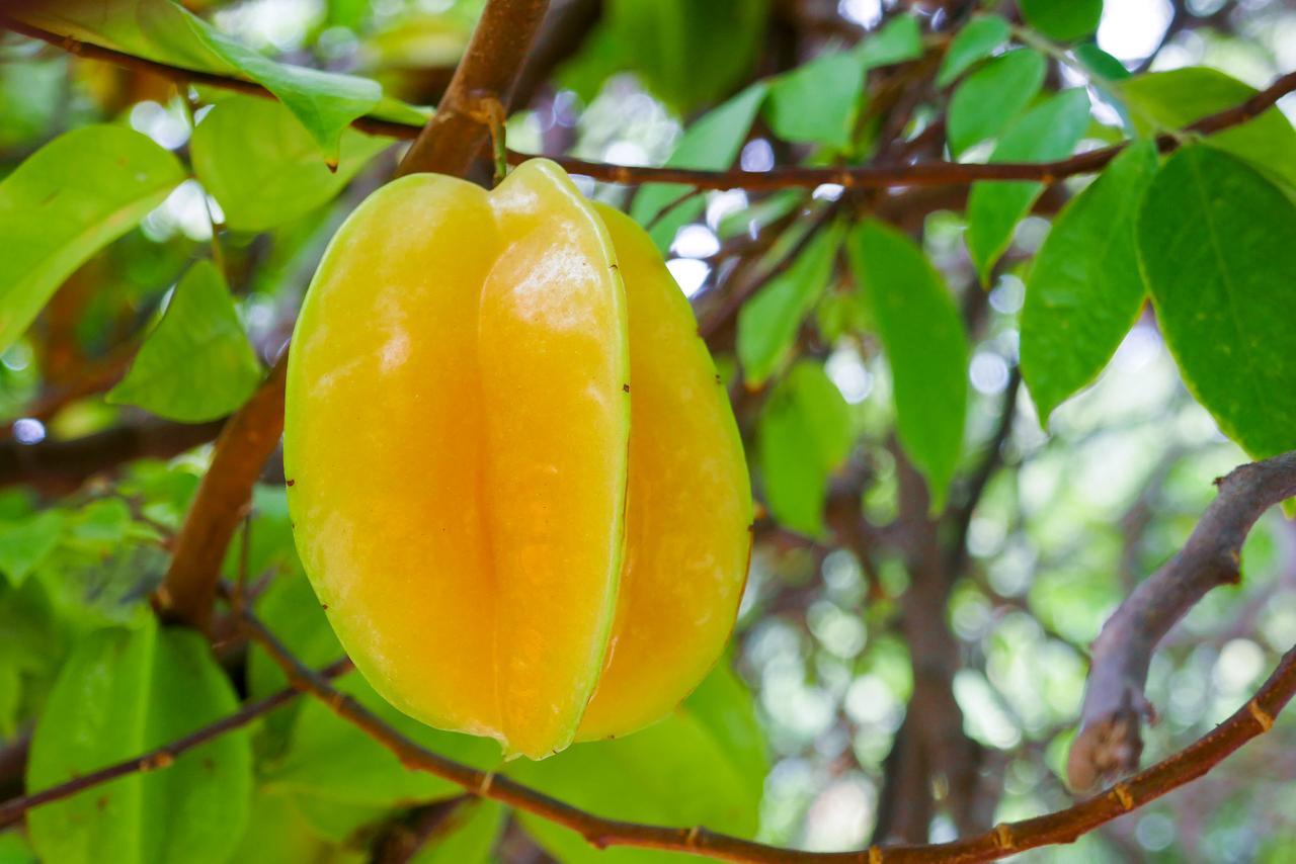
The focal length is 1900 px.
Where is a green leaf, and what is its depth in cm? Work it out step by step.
Location: (916, 347)
Edges: (885, 226), (943, 505)
Span in the image = sqrt((943 - 885)^2 + (505 - 226)^2) = 285 px
True span ≈ 7.4 cm
Distance = focal length * true span / span in the image = 1900 * 7.4 / 285 = 49.3 cm
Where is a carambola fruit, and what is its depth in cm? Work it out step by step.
Location: (512, 460)
Edges: (434, 175), (590, 735)
Span in the image = sqrt((590 - 434)^2 + (735 - 175)^2) = 581 px
True span ≈ 9.6 cm
Distance = focal length * true span / span in the image = 1900 * 9.6 / 581 = 31.4 cm
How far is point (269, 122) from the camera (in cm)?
38.4
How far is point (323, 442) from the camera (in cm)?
30.9
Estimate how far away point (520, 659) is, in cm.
30.9
